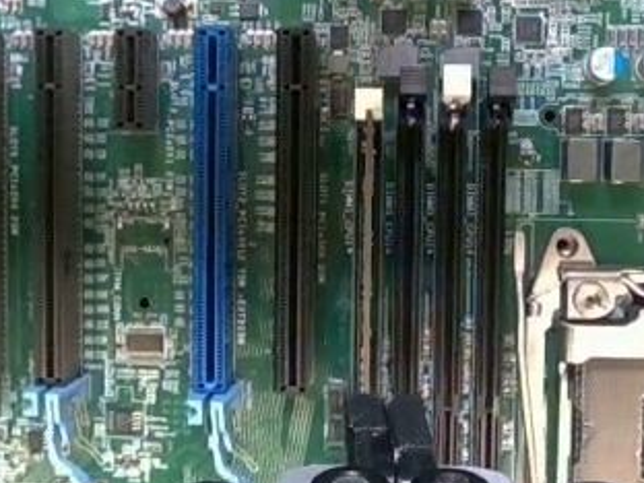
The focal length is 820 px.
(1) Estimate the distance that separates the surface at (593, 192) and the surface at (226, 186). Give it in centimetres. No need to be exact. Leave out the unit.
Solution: 9
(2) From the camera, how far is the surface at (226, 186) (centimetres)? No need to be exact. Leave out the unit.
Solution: 20
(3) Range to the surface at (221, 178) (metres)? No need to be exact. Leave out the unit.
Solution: 0.20
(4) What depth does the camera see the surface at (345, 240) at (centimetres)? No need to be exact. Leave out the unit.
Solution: 21
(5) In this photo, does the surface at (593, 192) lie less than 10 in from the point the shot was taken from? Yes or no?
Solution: yes
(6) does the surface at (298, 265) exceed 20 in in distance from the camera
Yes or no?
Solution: no
